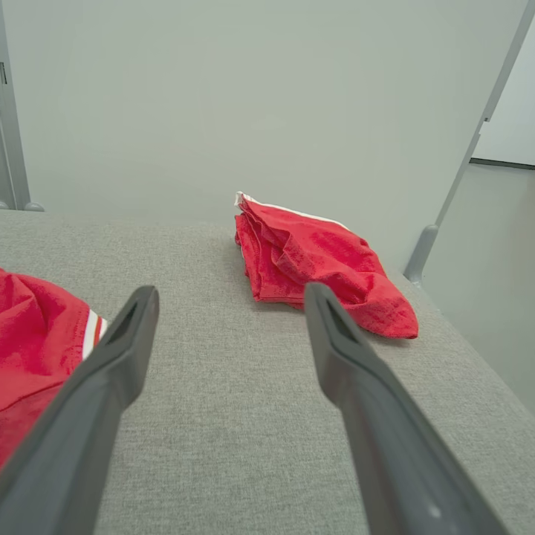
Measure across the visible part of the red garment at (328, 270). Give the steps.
True size ≈ 14.7 cm
Edges: (237, 243), (399, 292)
Apparent size = √((399 − 237)² + (292 − 243)²) = 169 px
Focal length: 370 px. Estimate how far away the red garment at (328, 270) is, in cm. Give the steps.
Distance from the camera = focal length × true size ÷ apparent size = 370 × 14.7 ÷ 169 = 32.2 cm
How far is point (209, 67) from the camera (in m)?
0.679
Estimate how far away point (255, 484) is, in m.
0.196
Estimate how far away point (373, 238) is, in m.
0.924
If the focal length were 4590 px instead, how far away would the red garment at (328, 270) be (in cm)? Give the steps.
Distance from the camera = focal length × true size ÷ apparent size = 4590 × 14.7 ÷ 169 = 399.2 cm
